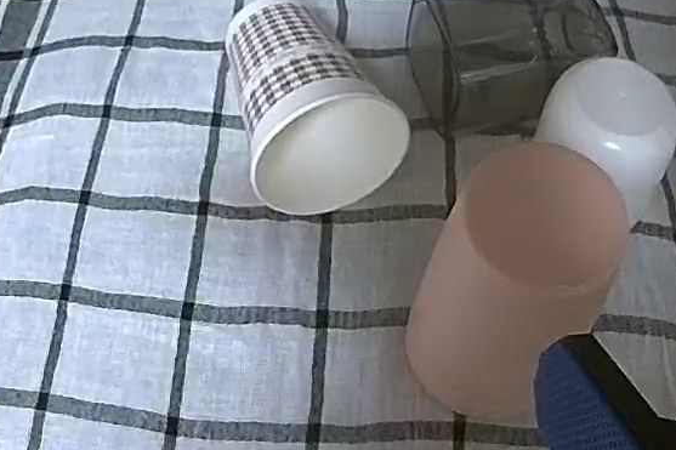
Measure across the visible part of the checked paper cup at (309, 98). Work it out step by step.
Real size ≈ 6.1 cm
Edges: (249, 150), (354, 61)
Apparent size = √((354 − 249)² + (150 − 61)²) = 138 px
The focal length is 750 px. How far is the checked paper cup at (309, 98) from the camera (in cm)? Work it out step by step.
Depth = focal length × real size / apparent size = 750 × 6.1 / 138 = 33.2 cm
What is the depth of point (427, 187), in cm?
35.5
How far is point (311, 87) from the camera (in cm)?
31.4
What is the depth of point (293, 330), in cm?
31.8
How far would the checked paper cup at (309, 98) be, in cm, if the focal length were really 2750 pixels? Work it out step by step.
Depth = focal length × real size / apparent size = 2750 × 6.1 / 138 = 121.6 cm
